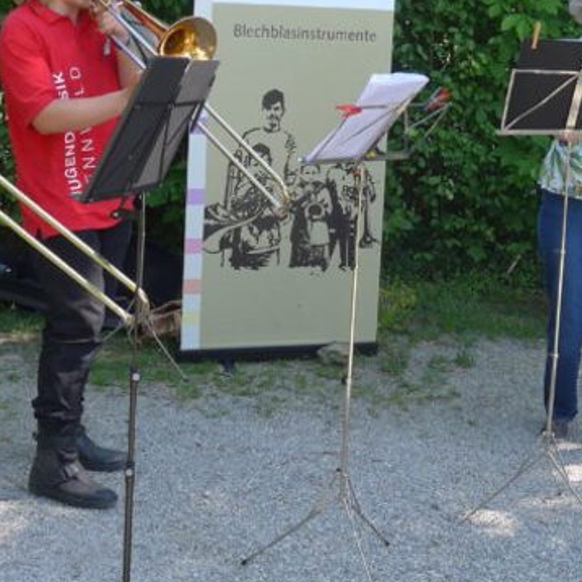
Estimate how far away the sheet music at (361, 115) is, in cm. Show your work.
Endpoints: (305, 162), (427, 77)
True size ≈ 46.8 cm
Size in the image = √((427 - 305)² + (162 - 77)²) = 149 px
Focal length ≈ 1340 px
Distance = focal length · true size / size in the image = 1340 · 46.8 / 149 = 420.9 cm
